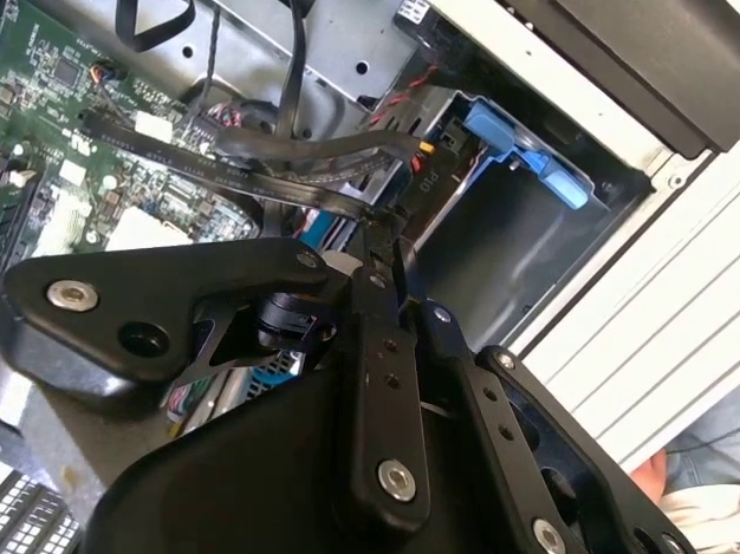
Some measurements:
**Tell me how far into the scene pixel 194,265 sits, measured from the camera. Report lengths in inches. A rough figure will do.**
3 in

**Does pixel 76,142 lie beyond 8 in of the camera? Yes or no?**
yes

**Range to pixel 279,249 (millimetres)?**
106 mm

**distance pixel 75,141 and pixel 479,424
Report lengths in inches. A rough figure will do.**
12 in

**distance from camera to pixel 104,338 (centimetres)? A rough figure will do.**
7 cm

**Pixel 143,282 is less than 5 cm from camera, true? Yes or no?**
no

